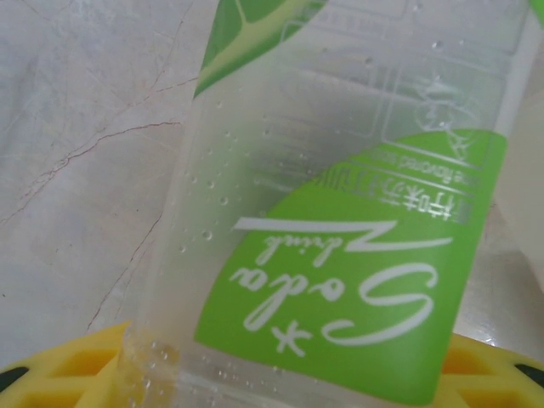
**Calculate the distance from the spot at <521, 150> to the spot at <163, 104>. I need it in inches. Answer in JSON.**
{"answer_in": 4.4}

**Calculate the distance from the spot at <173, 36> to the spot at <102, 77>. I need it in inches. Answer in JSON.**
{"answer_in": 1.1}

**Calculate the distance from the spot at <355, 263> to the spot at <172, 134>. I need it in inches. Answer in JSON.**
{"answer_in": 3.1}

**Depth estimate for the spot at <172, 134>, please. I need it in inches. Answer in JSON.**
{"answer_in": 4.3}

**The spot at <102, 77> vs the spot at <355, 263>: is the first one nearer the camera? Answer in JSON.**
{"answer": false}

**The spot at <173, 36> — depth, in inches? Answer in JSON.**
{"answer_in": 4.3}

